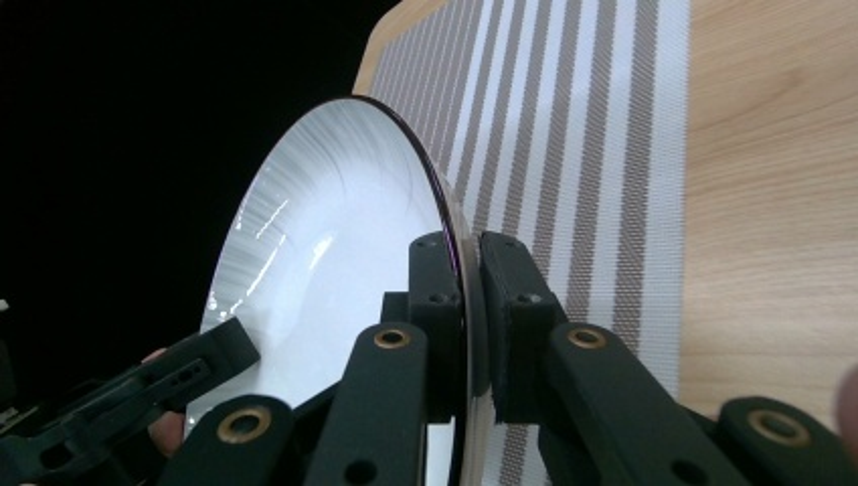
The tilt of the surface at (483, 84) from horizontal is 0°.
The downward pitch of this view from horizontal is 38°.
